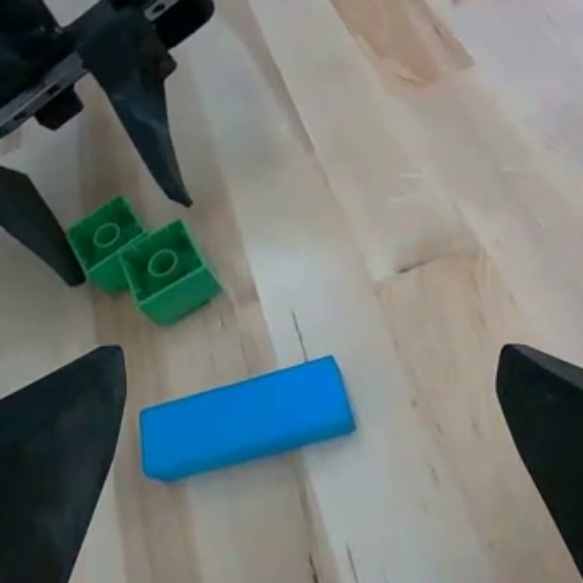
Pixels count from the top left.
- the blue bar block near x=250, y=419 grasp width: 2.6 cm
- the blue bar block near x=250, y=419 camera distance: 18.8 cm
- physical length of the blue bar block near x=250, y=419: 7.4 cm
